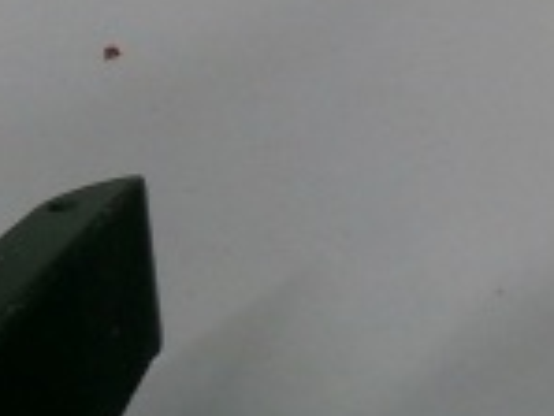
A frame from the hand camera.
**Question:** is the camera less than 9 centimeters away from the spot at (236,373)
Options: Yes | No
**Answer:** No

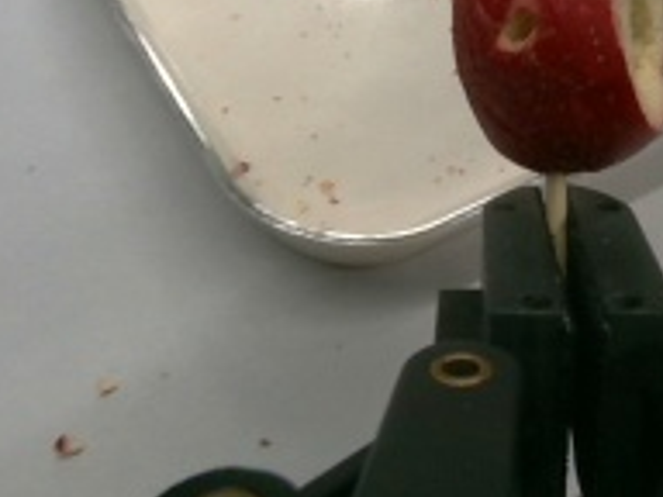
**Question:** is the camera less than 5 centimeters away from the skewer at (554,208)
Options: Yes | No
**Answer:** No

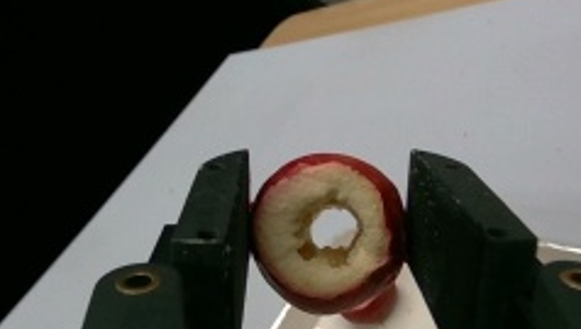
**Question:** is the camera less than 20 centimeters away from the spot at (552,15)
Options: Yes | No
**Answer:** No

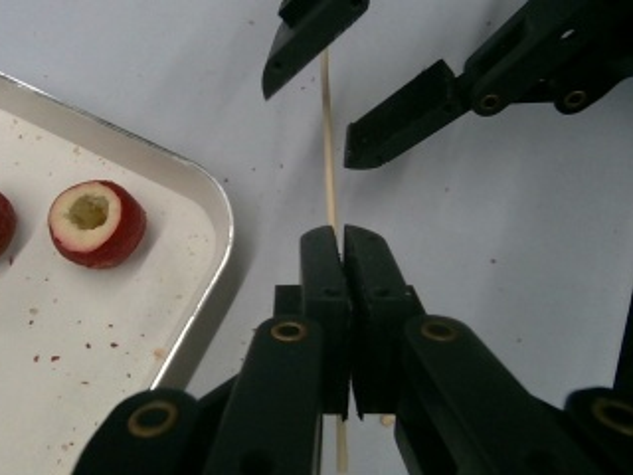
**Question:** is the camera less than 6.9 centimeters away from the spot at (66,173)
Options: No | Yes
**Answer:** No

